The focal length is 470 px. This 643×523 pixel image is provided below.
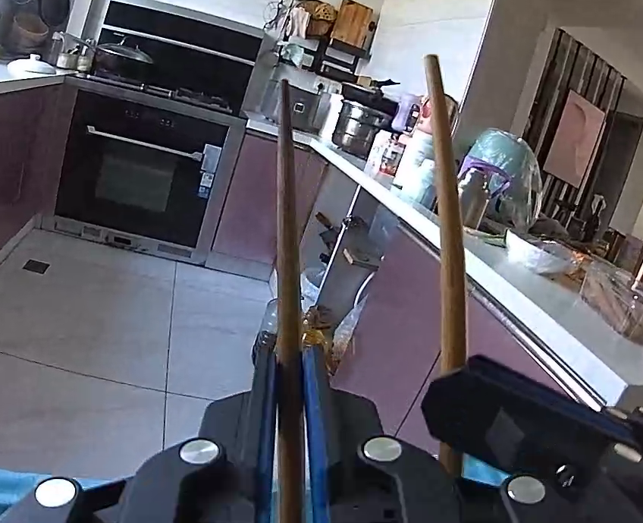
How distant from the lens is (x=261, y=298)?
2309 mm

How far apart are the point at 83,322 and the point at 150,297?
0.393 meters

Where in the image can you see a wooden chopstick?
(288, 221)

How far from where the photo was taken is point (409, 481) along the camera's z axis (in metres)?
0.074

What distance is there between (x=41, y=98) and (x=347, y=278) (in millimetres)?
1522

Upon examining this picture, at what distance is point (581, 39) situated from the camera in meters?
3.106

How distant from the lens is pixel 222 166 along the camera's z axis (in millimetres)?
2187

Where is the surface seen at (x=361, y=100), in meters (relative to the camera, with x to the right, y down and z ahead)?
(0.180, -0.696, 1.945)

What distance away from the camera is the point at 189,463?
75 mm

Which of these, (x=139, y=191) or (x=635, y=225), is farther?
(x=635, y=225)

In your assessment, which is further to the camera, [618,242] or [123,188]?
[618,242]

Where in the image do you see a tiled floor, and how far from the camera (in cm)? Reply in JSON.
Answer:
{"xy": [70, 327], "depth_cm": 152.6}

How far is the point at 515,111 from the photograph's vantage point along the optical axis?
5.517 feet

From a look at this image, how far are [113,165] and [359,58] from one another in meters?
1.589

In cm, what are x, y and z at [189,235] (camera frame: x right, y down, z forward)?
(-67.2, -13.0, 231.1)

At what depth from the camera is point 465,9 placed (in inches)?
65.37

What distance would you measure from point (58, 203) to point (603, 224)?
3064mm

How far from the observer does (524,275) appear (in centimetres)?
91.7

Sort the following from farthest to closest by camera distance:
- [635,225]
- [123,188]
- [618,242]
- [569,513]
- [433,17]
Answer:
[635,225] > [618,242] > [123,188] > [433,17] > [569,513]
